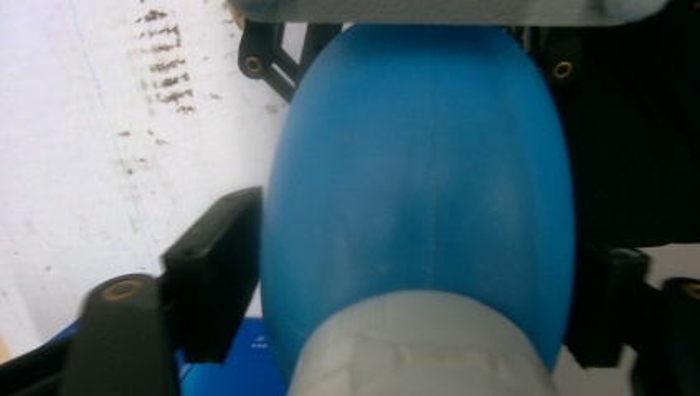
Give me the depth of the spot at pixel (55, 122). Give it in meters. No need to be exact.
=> 0.29 m.
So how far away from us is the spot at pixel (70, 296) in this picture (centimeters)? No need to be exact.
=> 35 cm.
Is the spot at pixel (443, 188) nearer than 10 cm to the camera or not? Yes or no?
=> Yes.
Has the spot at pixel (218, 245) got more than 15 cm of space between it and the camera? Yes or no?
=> No.
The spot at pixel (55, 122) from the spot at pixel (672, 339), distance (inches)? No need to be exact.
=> 15 in.
